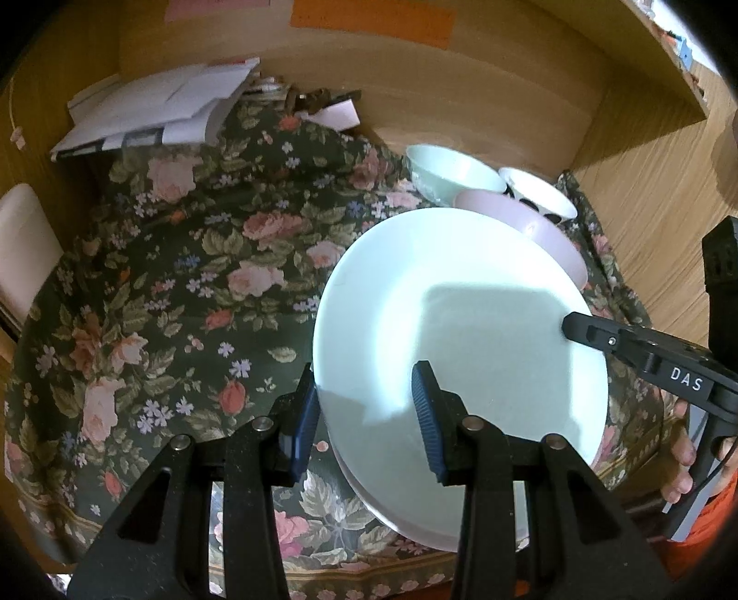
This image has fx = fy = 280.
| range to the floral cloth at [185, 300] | 19.2 cm |
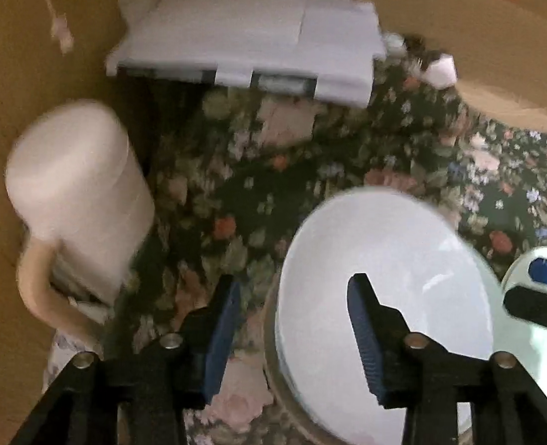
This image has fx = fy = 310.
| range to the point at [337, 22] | 21.0 cm |
